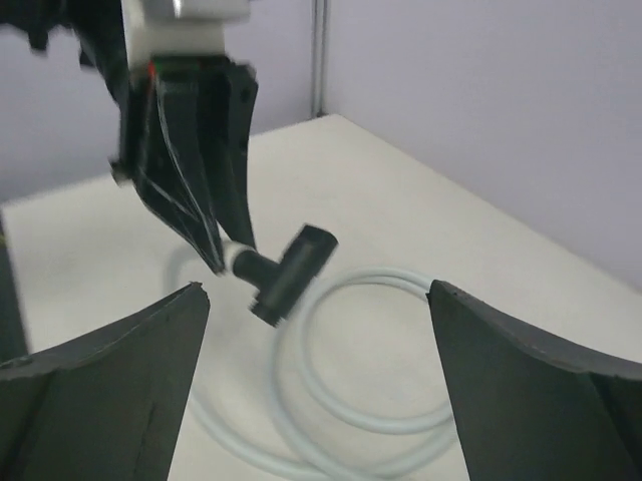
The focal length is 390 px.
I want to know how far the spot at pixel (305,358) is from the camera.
44.3 centimetres.
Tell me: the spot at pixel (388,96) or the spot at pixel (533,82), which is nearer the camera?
The spot at pixel (533,82).
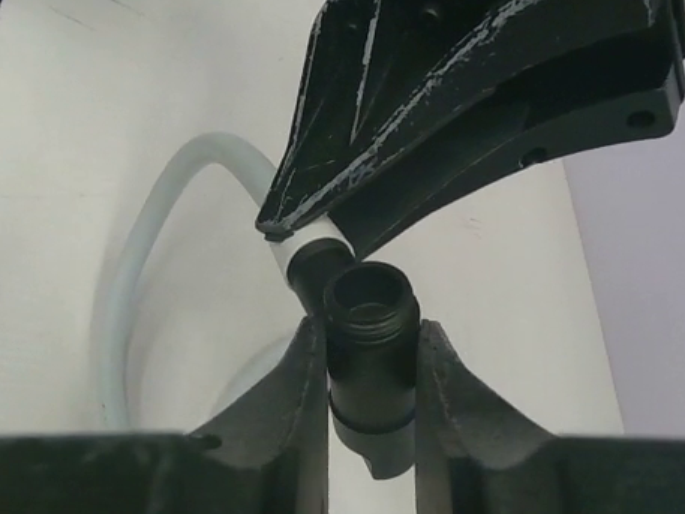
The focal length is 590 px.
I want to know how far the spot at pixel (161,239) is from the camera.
41.5 centimetres.
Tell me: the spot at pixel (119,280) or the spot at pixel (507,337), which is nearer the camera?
The spot at pixel (119,280).
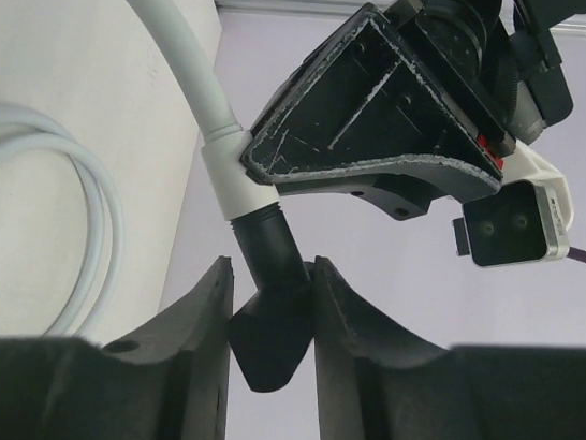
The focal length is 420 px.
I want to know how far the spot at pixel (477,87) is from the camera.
19.1 centimetres.
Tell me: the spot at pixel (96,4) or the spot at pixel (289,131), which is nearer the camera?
The spot at pixel (289,131).
